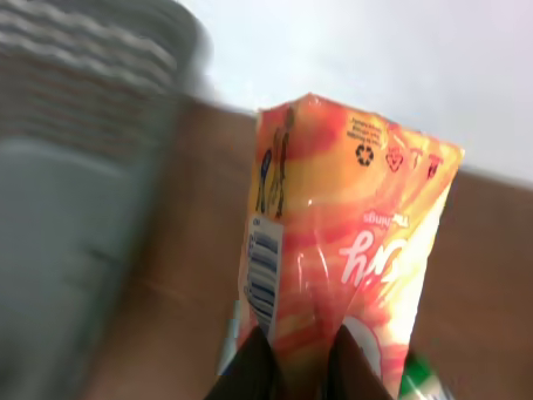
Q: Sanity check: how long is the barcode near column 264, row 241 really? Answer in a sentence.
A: Measured along its longest side, the barcode near column 264, row 241 is about 2.4 centimeters.
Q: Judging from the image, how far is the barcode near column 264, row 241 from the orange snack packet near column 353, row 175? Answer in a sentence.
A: Measured in 3D, the distance from the barcode near column 264, row 241 to the orange snack packet near column 353, row 175 is 2.3 centimeters.
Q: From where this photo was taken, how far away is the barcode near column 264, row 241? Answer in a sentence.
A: The distance between the lens and the barcode near column 264, row 241 is 8.2 centimeters.
